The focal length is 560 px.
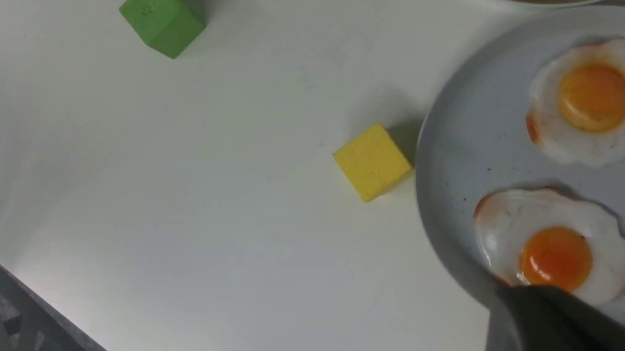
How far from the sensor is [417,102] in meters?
0.367

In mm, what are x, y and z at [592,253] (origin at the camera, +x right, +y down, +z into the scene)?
(162, 45, 323)

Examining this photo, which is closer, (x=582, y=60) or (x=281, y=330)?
(x=582, y=60)

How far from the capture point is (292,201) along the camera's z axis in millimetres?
385

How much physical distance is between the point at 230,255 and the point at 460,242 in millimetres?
159

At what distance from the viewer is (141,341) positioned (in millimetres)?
409

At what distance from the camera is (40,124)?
0.450 metres

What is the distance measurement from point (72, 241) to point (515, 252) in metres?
0.325

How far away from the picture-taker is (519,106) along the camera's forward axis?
34.6 centimetres

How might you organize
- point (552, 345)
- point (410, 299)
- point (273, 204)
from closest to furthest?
point (552, 345) < point (410, 299) < point (273, 204)

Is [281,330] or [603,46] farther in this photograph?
[281,330]

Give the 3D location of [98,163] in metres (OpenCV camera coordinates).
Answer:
(-0.166, -0.009, 0.432)

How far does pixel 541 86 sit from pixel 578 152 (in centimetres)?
4.5

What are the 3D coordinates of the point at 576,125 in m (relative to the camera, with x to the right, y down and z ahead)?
(0.155, -0.029, 0.330)

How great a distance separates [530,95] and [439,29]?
0.072 metres

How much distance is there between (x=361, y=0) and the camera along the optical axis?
0.383 m

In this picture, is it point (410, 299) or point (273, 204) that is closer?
point (410, 299)

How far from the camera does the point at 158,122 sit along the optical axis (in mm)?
420

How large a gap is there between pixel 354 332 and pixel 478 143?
147 mm

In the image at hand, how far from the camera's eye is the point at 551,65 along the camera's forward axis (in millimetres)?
338

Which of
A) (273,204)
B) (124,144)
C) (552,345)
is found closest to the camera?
(552,345)

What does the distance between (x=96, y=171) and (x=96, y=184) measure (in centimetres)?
1.1

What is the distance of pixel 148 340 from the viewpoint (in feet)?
1.337
